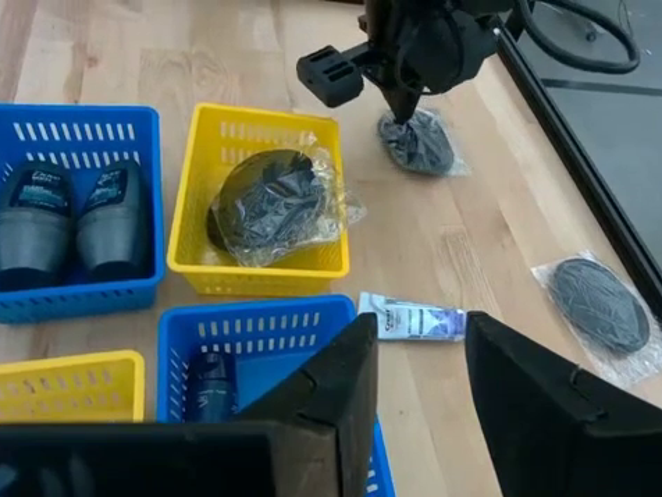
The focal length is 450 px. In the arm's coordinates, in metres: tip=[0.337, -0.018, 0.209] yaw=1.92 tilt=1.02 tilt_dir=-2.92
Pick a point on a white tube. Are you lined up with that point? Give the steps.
White tube: at (409, 320)
Going straight down, the gripper lands at: (319, 487)
Error right in the picture: about 0.057 m
Error up in the picture: about 0.112 m
Picture right, in the arm's axes = (cos(yaw), sin(yaw)) = (cos(1.92), sin(1.92)) = (-0.342, 0.940)
Picture up, in the arm's axes = (-sin(yaw), cos(yaw)) = (-0.940, -0.342)
Move = error right * picture right + error up * picture up = 0.057 * (-0.342, 0.940) + 0.112 * (-0.940, -0.342) = (-0.125, 0.015) m
New position = tip + move = (0.337, -0.018) + (-0.125, 0.015) = (0.212, -0.003) m
Length of the move = sqrt((-0.125)^2 + 0.015^2) = 0.126 m
Lined up (within 0.02 m)? 0.126 >= 0.02, so no
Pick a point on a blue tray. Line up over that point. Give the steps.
Blue tray: at (270, 333)
Going straight down, the gripper lands at: (319, 487)
Error right in the picture: about -0.042 m
Error up in the picture: about 0.082 m
Picture right, in the arm's axes = (cos(yaw), sin(yaw)) = (cos(1.92), sin(1.92)) = (-0.342, 0.940)
Picture up, in the arm's axes = (-sin(yaw), cos(yaw)) = (-0.940, -0.342)
Move = error right * picture right + error up * picture up = -0.042 * (-0.342, 0.940) + 0.082 * (-0.940, -0.342) = (-0.063, -0.068) m
New position = tip + move = (0.337, -0.018) + (-0.063, -0.068) = (0.274, -0.086) m
Length of the move = sqrt((-0.063)^2 + (-0.068)^2) = 0.093 m
Lined up before moving (within 0.02 m)? 0.093 >= 0.02, so no
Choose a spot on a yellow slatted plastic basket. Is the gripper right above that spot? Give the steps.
Yellow slatted plastic basket: at (232, 132)
Going straight down, the gripper lands at: (319, 487)
Error right in the picture: about -0.096 m
Error up in the picture: about 0.247 m
Picture right, in the arm's axes = (cos(yaw), sin(yaw)) = (cos(1.92), sin(1.92)) = (-0.342, 0.940)
Picture up, in the arm's axes = (-sin(yaw), cos(yaw)) = (-0.940, -0.342)
Move = error right * picture right + error up * picture up = -0.096 * (-0.342, 0.940) + 0.247 * (-0.940, -0.342) = (-0.199, -0.175) m
New position = tip + move = (0.337, -0.018) + (-0.199, -0.175) = (0.138, -0.193) m
Length of the move = sqrt((-0.199)^2 + (-0.175)^2) = 0.265 m
Lined up (within 0.02 m)? 0.265 >= 0.02, so no
